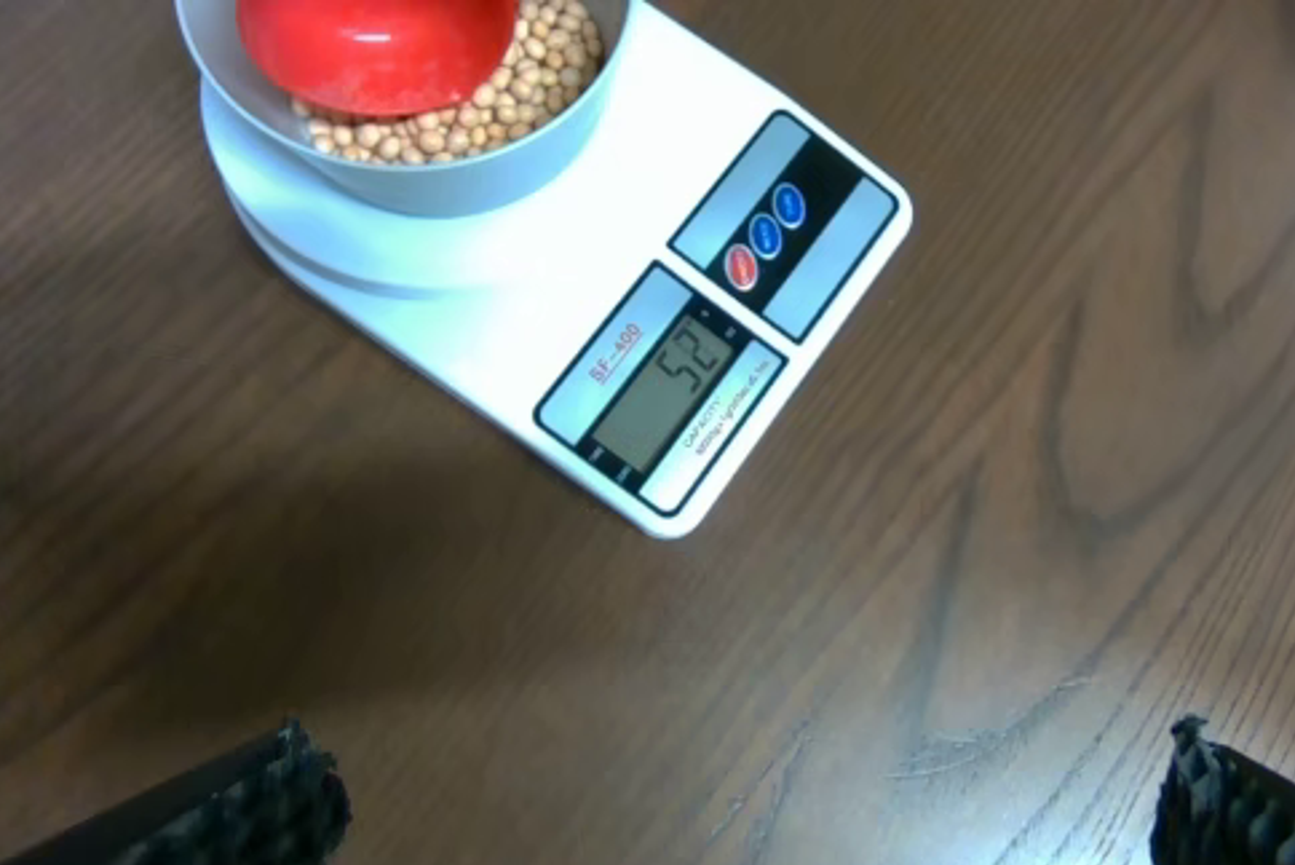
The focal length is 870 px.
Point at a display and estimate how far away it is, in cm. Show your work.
Pixel: (686, 362)
Opposite edges: (617, 454), (710, 333)
Size in pixels = sqrt((710 - 617)**2 + (454 - 333)**2) = 153 px
Actual size ~ 5.0 cm
Depth = focal length * actual size / size in pixels = 870 * 5.0 / 153 = 28.4 cm
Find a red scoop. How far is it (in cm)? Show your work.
Pixel: (383, 57)
Opposite edges: (250, 57), (501, 57)
Size in pixels = 501 - 250 = 251 px
Actual size ~ 6.4 cm
Depth = focal length * actual size / size in pixels = 870 * 6.4 / 251 = 22.2 cm
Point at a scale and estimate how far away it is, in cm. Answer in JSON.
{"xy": [622, 309], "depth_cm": 28.0}
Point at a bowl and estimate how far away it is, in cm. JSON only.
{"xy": [456, 188], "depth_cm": 23.3}
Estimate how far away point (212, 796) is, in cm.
7.7
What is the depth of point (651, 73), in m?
0.296
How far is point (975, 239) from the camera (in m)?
0.326
